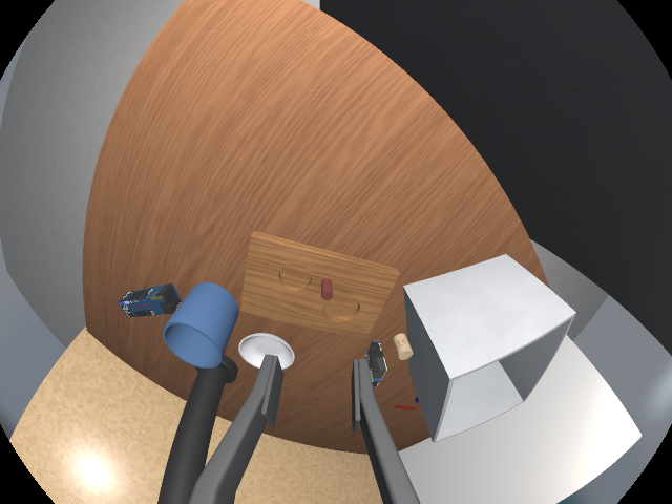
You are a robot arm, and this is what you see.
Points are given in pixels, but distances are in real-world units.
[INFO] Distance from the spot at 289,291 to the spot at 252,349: 151mm
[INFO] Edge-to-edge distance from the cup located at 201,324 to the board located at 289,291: 8mm
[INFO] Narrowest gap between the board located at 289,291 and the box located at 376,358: 23mm
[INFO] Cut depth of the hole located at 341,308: 11mm
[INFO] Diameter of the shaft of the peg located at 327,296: 14mm
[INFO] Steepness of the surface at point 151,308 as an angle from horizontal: 0 deg
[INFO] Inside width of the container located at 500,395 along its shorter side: 178mm
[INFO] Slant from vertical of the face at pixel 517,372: 0 deg
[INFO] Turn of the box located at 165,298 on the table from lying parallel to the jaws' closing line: 11 deg
